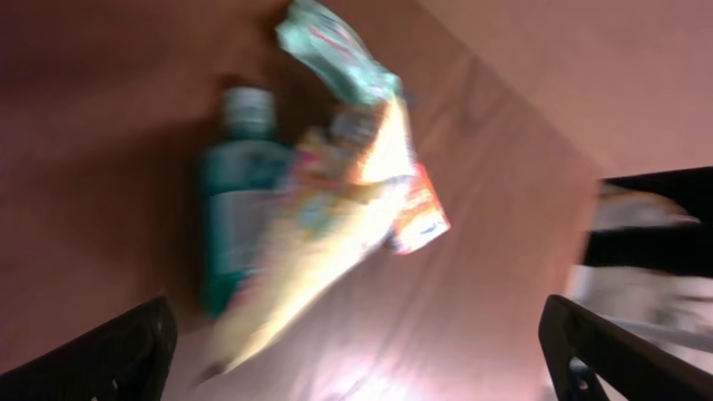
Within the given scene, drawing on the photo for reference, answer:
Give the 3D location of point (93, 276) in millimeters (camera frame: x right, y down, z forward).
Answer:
(-186, 56, 256)

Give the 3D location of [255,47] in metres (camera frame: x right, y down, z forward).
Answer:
(-0.088, -0.137, 0.324)

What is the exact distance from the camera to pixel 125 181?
27.1 cm

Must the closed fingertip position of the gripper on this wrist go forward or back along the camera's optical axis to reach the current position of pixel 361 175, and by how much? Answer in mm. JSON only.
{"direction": "forward", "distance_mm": 158}

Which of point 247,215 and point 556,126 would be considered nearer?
point 247,215

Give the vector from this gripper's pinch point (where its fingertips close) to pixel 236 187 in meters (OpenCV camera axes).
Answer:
(-0.089, -0.043, 0.181)

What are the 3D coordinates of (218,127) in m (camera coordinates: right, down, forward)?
(-0.113, -0.060, 0.303)

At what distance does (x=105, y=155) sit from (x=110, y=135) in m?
0.016

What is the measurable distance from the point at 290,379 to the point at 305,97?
250mm

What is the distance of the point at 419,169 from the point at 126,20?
0.289 m

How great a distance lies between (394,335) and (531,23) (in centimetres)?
34.8

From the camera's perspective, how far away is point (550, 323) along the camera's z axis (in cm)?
9.0

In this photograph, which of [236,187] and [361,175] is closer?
[361,175]

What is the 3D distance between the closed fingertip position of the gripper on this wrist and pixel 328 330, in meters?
0.242

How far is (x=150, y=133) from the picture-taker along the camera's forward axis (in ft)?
0.925

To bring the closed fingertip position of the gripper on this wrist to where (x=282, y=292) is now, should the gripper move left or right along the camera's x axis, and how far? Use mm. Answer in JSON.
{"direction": "left", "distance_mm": 47}

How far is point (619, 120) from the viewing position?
1.442 feet

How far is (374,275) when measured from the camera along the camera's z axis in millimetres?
346

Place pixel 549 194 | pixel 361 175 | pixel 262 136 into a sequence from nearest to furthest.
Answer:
pixel 361 175, pixel 262 136, pixel 549 194

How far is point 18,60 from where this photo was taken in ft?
0.831

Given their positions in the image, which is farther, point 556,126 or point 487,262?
point 556,126

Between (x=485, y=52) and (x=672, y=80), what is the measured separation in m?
0.191

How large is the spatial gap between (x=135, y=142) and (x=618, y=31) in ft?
1.479

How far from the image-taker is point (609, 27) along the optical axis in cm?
34.9

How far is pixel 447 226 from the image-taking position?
1.269 feet

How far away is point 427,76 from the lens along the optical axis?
0.400 m

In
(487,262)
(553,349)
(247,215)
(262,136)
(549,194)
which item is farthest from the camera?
(549,194)
